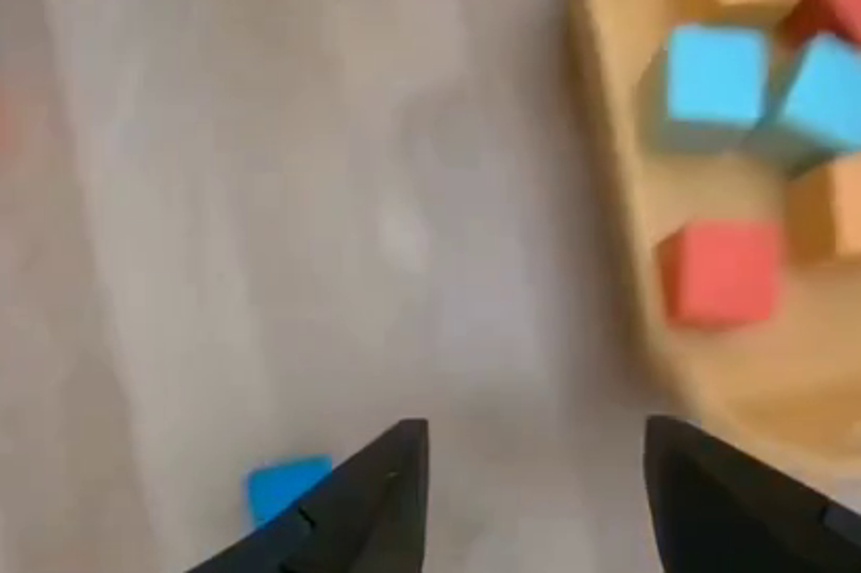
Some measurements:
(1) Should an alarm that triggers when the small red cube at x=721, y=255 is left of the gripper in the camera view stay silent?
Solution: Yes.
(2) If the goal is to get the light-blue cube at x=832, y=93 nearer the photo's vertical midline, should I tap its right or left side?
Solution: Right.
